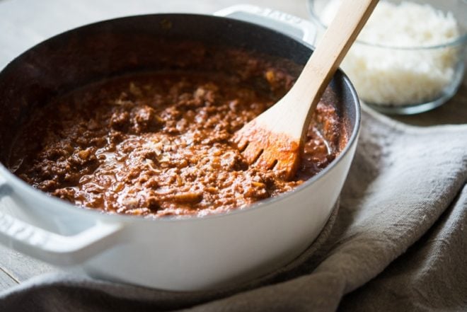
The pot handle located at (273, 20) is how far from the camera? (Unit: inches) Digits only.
30.1

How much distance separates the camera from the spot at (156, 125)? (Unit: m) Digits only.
0.740

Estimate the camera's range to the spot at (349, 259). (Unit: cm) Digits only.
61.7

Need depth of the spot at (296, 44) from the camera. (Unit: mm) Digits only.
737

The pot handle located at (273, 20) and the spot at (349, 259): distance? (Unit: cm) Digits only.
24.5

